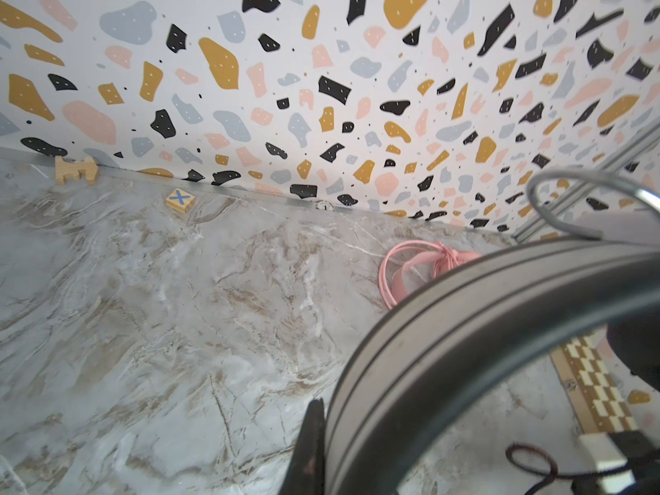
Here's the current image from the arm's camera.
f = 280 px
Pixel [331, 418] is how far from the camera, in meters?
0.068 m.
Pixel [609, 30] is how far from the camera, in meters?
0.428 m.
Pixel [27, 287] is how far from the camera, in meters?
0.327 m.
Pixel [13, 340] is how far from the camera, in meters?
0.297 m.
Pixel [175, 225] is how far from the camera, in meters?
0.435 m.
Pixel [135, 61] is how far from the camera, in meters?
0.370 m.
